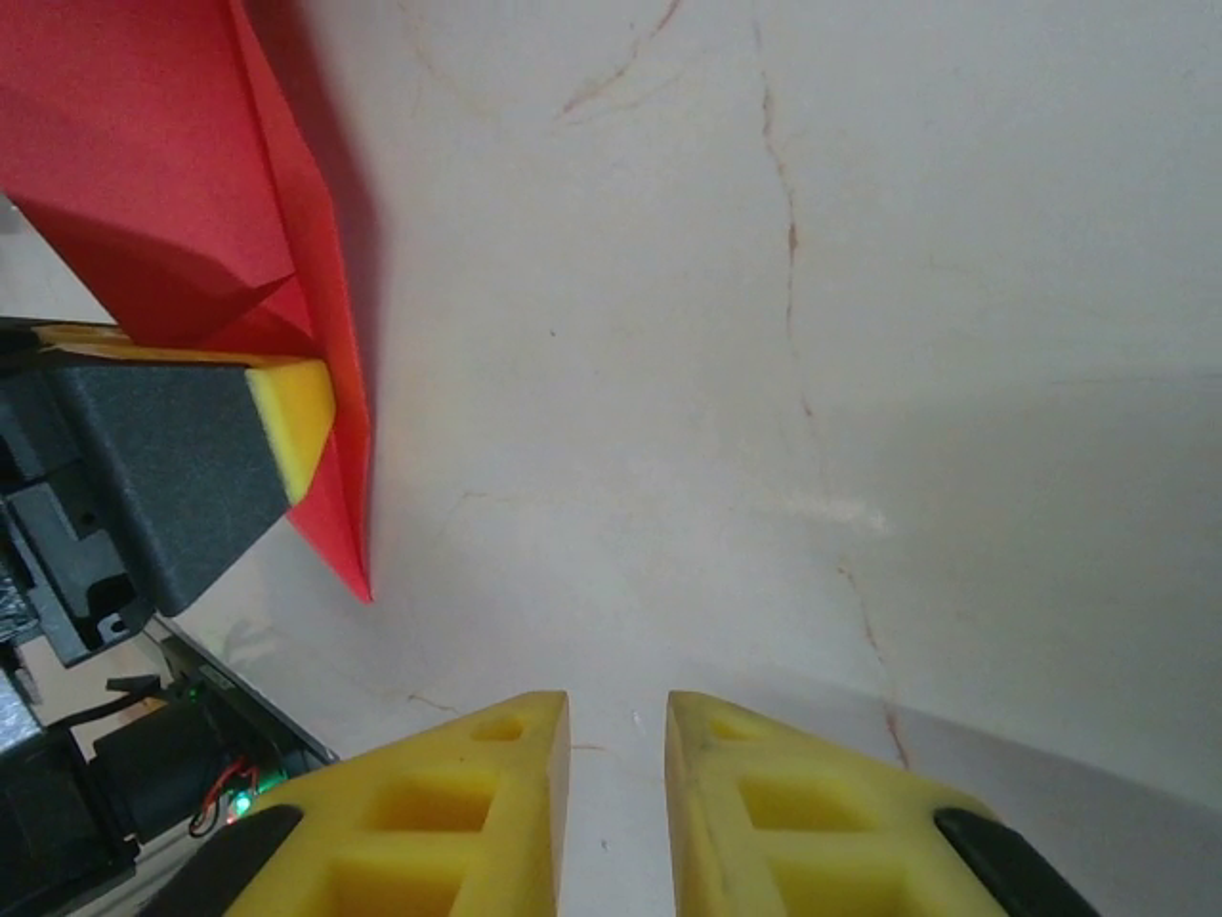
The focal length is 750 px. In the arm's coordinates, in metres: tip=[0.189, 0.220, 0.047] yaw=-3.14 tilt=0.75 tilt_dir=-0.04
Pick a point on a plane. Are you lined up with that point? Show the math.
Plane: at (172, 172)
Spot straight below the gripper: (780, 597)
Error right in the image ≈ -0.128 m
Error up in the image ≈ 0.059 m
Image right, in the arm's axes = (cos(yaw), sin(yaw)) = (cos(-3.14), sin(-3.14)) = (-1.000, -0.002)
Image up, in the arm's axes = (-sin(yaw), cos(yaw)) = (0.002, -1.000)
Move = error right · image right + error up · image up = -0.128 · (-1.000, -0.002) + 0.059 · (0.002, -1.000) = (0.128, -0.059) m
New position = tip + move = (0.189, 0.220) + (0.128, -0.059) = (0.317, 0.161) m
Distance to move = √(0.128² + (-0.059)²) = 0.141 m
Lined up (within 0.02 m)? 0.141 ≥ 0.02, so no
